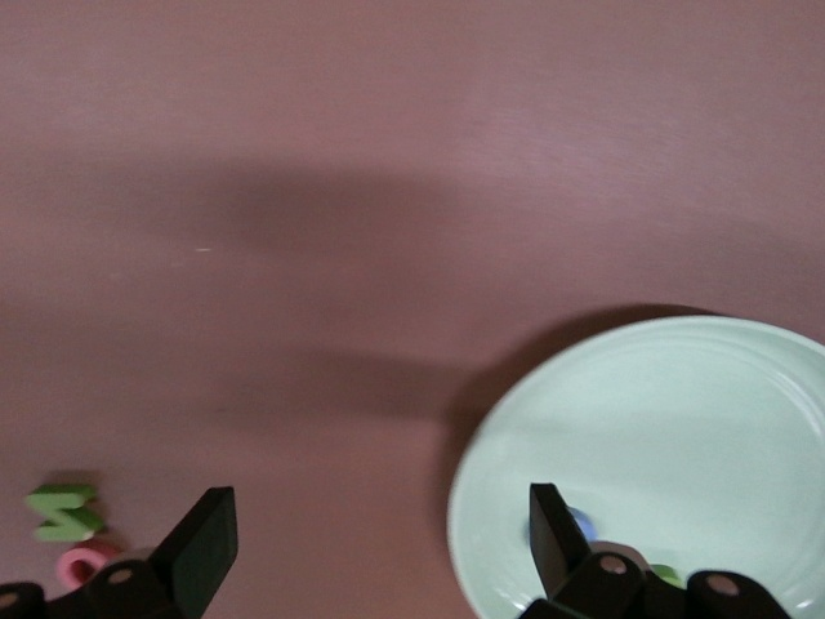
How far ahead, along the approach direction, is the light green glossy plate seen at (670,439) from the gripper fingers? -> About 7 cm along the axis.
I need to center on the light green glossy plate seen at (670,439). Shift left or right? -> Easy: right.
